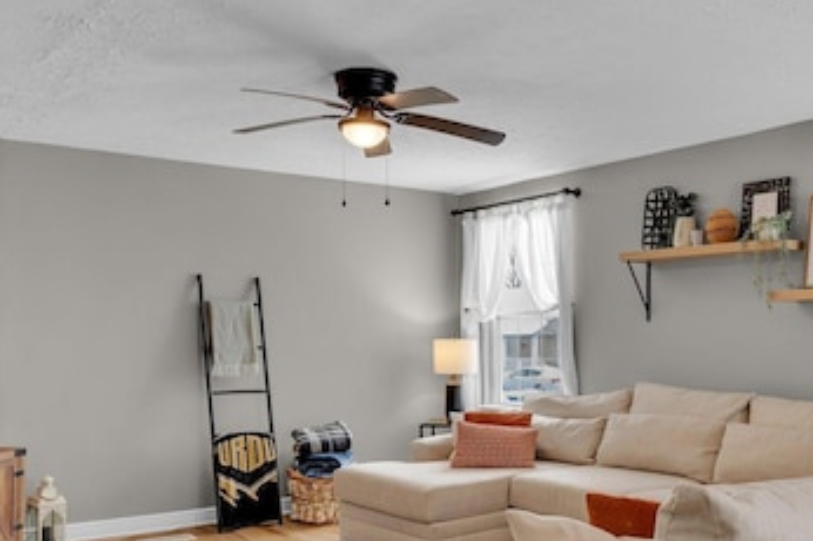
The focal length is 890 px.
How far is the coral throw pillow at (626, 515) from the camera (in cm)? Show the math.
Edges: (586, 511), (657, 518)
Real size: about 18.9 cm
Size in pixels = sqrt((657 - 586)^2 + (518 - 511)^2) = 71 px
Depth = focal length * real size / size in pixels = 890 * 18.9 / 71 = 236.9 cm
